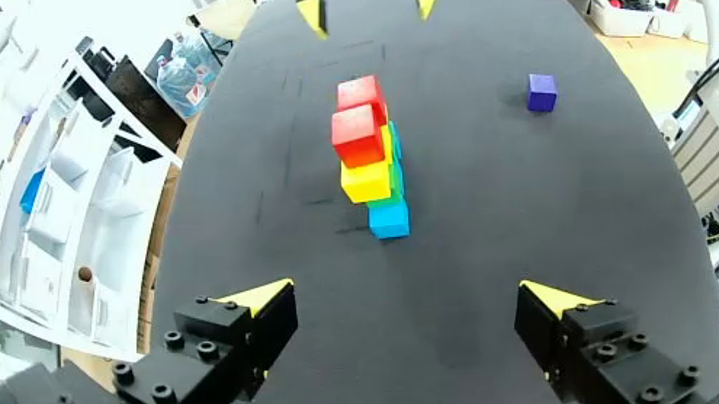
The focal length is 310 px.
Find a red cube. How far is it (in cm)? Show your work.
Location: (356, 141)
Endpoints: (349, 109), (363, 164)
Size in the image = sqrt((363 - 349)**2 + (164 - 109)**2) = 57 px
Actual size ~ 4.0 cm
Distance = focal length * actual size / size in the image = 310 * 4.0 / 57 = 21.8 cm
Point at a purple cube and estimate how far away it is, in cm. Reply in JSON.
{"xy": [543, 93], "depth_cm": 30.4}
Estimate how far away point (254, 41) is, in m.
0.55
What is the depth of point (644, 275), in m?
0.21
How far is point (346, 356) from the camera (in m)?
0.23
